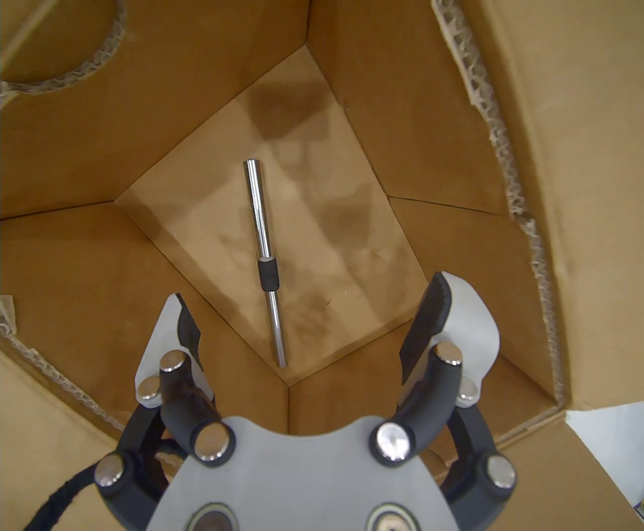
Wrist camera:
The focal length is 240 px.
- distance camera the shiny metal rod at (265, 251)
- Around 9.4 inches.
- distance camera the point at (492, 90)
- Around 3.1 inches.
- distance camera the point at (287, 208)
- Around 9.4 inches.
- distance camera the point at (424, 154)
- Around 5.3 inches.
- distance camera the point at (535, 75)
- Around 2.8 inches.
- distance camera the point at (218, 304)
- Around 10.8 inches.
